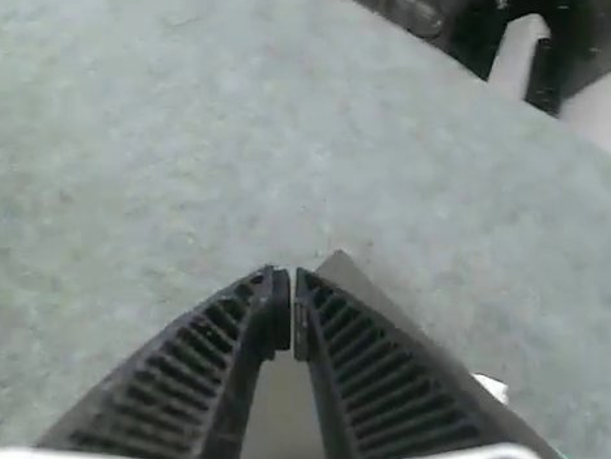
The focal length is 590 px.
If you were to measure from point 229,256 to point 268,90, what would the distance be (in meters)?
0.115

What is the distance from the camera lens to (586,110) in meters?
1.046

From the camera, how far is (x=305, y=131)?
0.389m

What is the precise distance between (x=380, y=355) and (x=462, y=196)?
32.0 cm

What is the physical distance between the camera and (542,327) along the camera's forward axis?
1.310ft

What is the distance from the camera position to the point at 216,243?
355mm

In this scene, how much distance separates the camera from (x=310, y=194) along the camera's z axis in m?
0.379

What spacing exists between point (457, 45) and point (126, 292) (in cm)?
126.6

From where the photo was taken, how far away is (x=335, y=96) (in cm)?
40.2

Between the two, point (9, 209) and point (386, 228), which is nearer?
point (9, 209)

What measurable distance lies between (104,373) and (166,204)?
9.8cm

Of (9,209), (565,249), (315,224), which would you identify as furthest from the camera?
(565,249)

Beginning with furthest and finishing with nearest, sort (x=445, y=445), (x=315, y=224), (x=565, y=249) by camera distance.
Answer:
(x=565, y=249), (x=315, y=224), (x=445, y=445)

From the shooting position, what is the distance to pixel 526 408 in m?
0.381

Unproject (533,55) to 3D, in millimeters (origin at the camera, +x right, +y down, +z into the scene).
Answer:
(479, -366, 1222)

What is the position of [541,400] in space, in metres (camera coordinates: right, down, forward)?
(0.151, 0.110, 0.386)

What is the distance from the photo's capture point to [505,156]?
16.82 inches

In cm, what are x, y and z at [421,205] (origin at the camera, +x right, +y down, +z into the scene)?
(7.9, -1.6, 39.8)

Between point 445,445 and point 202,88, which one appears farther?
point 202,88

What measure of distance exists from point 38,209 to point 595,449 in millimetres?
371

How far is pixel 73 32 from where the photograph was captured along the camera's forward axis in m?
0.364

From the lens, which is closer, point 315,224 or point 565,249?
point 315,224
